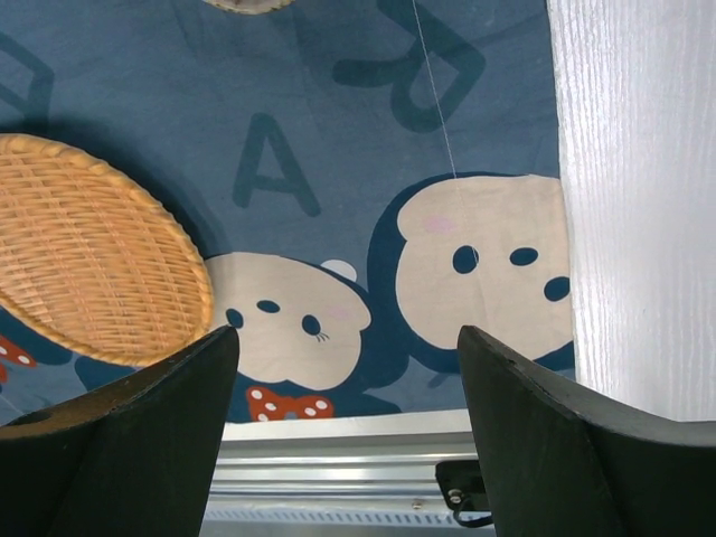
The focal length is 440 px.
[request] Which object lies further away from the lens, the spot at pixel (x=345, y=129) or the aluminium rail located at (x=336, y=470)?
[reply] The aluminium rail located at (x=336, y=470)
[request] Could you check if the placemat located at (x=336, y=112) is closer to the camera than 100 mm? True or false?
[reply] False
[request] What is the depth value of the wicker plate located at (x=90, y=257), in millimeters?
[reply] 293 mm
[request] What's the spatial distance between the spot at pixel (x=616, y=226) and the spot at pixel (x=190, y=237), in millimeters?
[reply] 243 mm
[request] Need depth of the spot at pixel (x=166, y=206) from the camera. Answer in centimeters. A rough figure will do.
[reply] 26 cm
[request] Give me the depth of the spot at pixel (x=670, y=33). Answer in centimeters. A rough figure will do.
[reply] 17 cm
